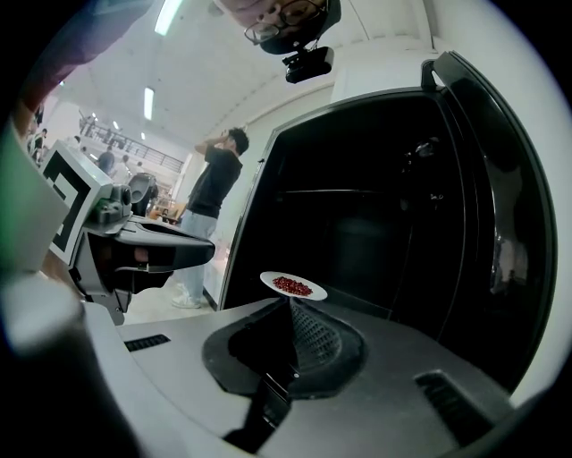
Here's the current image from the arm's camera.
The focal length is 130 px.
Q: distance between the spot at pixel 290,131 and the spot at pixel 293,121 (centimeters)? 2.9 cm
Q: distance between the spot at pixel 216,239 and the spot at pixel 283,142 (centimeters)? 165.6 cm
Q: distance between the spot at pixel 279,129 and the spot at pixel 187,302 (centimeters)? 175.5 cm
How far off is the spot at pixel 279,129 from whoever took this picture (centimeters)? 30.7 cm
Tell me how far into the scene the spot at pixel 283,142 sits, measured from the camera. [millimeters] 324 mm
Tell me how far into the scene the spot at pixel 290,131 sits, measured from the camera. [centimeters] 28.9 cm
